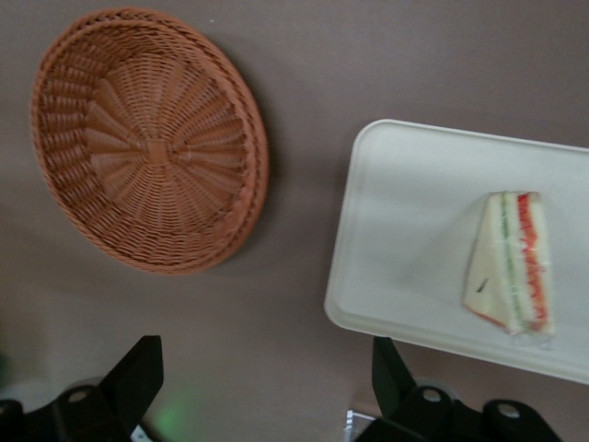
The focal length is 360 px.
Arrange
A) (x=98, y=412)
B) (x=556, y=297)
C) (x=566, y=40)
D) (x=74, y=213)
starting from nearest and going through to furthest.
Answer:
(x=98, y=412) → (x=566, y=40) → (x=556, y=297) → (x=74, y=213)

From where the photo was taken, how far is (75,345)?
1.986 feet

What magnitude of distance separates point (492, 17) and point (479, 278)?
259mm

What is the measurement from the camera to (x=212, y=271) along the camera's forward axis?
49.4 cm

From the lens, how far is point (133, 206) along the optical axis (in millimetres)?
471

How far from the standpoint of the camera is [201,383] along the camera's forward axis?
1.872ft

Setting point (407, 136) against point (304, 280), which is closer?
point (407, 136)

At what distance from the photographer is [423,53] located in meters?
0.35

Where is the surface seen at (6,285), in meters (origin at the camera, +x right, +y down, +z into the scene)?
(-0.483, 0.100, 0.591)

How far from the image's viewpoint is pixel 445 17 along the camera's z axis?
0.34 m

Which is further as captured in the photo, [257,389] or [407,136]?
[257,389]

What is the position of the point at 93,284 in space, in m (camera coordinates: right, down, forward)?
(-0.316, 0.091, 0.551)

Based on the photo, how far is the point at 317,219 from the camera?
17.14 inches

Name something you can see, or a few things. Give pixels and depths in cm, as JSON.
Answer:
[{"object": "tray", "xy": [405, 230], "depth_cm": 41.5}, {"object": "basket", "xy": [147, 139], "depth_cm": 43.2}, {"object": "sandwich", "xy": [511, 261], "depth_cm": 34.5}]

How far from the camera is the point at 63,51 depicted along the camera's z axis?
0.38 meters

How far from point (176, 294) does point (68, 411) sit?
443mm

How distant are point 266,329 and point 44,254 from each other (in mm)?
367

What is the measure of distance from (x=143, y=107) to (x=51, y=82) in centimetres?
9.7
